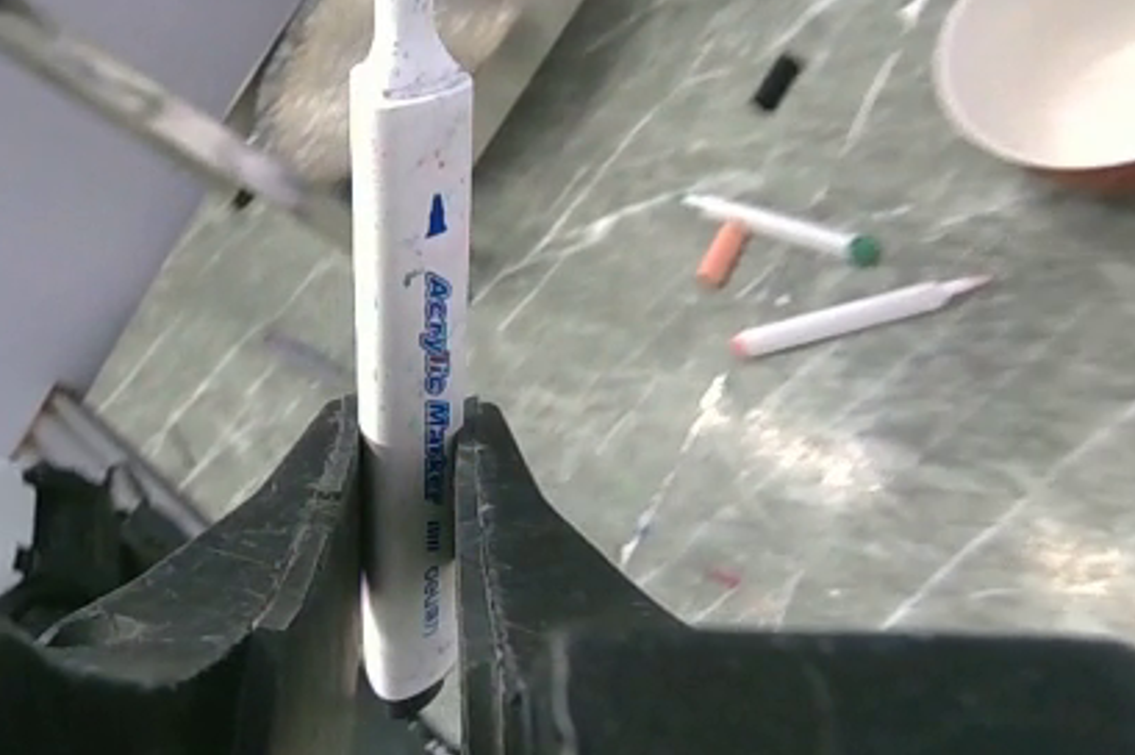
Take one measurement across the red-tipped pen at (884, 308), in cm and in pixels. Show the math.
Real span ≈ 10.9 cm
Opposite edges: (734, 349), (986, 281)
Span in pixels = √((986 − 734)² + (349 − 281)²) = 261 px
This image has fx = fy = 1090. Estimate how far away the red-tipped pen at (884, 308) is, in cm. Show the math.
Distance = focal length × real span ÷ span in pixels = 1090 × 10.9 ÷ 261 = 45.5 cm
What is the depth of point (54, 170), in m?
0.83
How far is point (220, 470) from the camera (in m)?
0.71
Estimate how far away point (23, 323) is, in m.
0.85
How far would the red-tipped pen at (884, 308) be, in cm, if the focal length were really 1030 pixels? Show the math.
Distance = focal length × real span ÷ span in pixels = 1030 × 10.9 ÷ 261 = 43.0 cm
